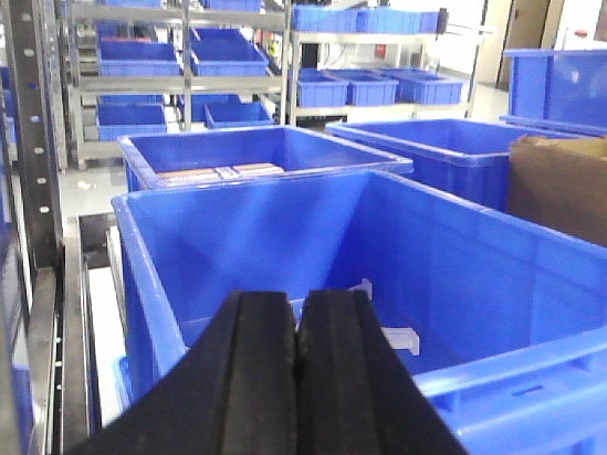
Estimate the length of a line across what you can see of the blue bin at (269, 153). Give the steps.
Real span ≈ 34.7 cm
Endpoints: (126, 163), (366, 147)
Span in pixels = √((366 - 126)² + (163 - 147)²) = 241 px
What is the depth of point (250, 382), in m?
0.085
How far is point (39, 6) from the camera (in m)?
0.796
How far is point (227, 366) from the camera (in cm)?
8.8
